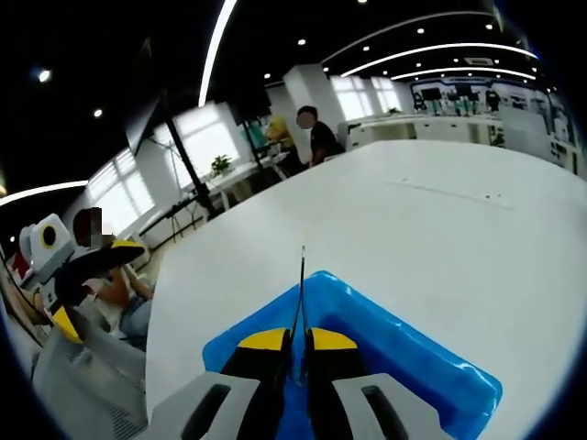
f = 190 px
The spot at pixel column 256, row 146 or the spot at pixel column 338, row 222: which one is nearer the camera?
The spot at pixel column 338, row 222.
Given the spot at pixel column 249, row 133 and the spot at pixel column 285, row 187, return the one closer to the camera.
The spot at pixel column 285, row 187.
Please estimate how far the spot at pixel column 338, row 222 lies from the spot at pixel column 393, row 93. Roughly is fine.
696 cm.
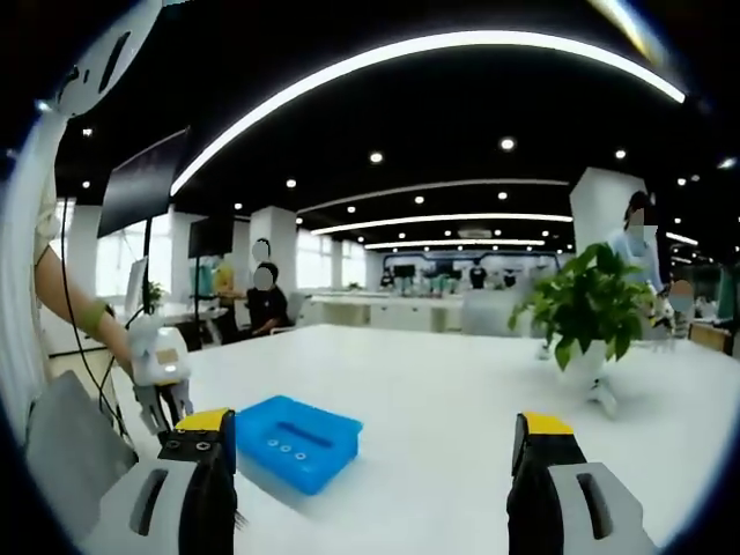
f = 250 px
The spot at pixel column 212, row 279 or the spot at pixel column 236, row 389: which one is nearer the camera?
The spot at pixel column 236, row 389.
Given the spot at pixel column 435, row 313 and the spot at pixel column 468, row 279, return the one closer to the camera.
The spot at pixel column 435, row 313.
Please estimate how far the spot at pixel column 212, row 279 lies from the spot at pixel column 246, row 141. Roughly is fine.
200 cm.
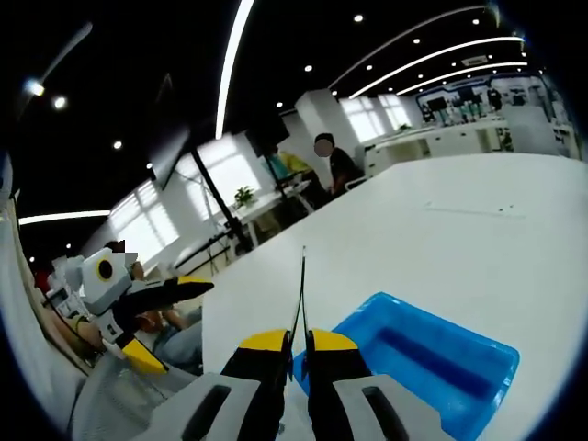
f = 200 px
The spot at pixel column 231, row 319 or the spot at pixel column 452, row 241: which one is nearer the camera?
The spot at pixel column 452, row 241.
Given the spot at pixel column 294, row 116 and the spot at pixel column 440, row 168, return the one closer to the camera.
The spot at pixel column 440, row 168.
Please estimate how far the spot at pixel column 438, row 269 lies from the spot at pixel column 440, row 168. Roughly is fine.
60 cm.
